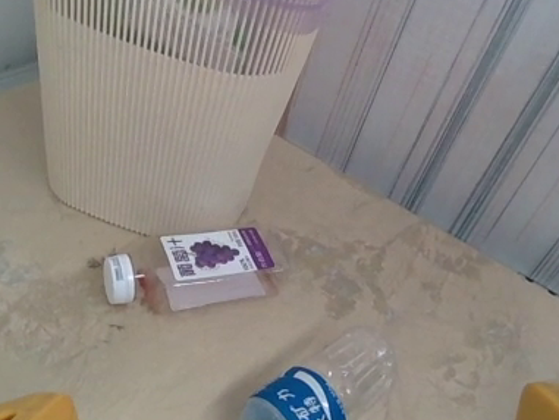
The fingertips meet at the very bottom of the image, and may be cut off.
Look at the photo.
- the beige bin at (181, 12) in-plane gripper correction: Left 0.08 m, then up 0.02 m.
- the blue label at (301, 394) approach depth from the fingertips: 0.23 m.
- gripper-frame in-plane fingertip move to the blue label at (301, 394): Right 0.01 m, then down 0.22 m.
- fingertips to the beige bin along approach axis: 0.35 m.
